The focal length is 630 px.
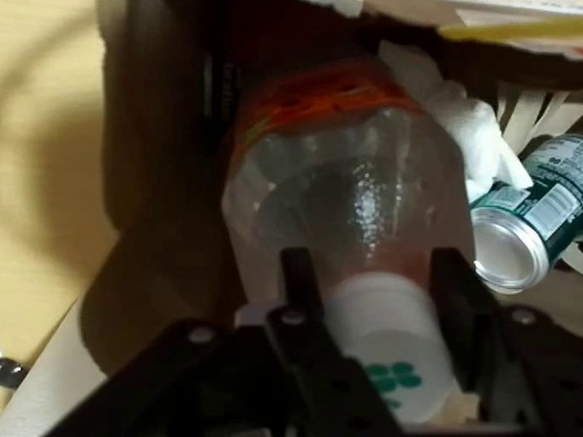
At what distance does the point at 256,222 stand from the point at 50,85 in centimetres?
43.7

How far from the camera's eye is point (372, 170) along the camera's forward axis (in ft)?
0.60

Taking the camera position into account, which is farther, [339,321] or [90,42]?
[90,42]

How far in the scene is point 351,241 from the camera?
174mm

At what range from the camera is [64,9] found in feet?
1.76

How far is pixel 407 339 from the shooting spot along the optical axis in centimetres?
14.6

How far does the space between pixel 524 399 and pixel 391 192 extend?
0.09 metres

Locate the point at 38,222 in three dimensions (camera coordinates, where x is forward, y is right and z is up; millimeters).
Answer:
(602, -246, -4)

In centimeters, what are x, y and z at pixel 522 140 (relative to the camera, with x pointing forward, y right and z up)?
(41.3, 14.8, 5.0)

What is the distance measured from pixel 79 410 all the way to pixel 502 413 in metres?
0.07

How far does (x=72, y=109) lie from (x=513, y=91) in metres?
0.38

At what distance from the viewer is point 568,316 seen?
377mm

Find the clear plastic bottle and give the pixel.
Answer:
[348,189]

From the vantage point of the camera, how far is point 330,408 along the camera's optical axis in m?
0.09

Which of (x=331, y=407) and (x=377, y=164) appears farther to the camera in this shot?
(x=377, y=164)

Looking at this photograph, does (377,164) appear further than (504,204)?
No

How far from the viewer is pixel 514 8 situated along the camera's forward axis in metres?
0.27

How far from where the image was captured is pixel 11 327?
2.107 ft
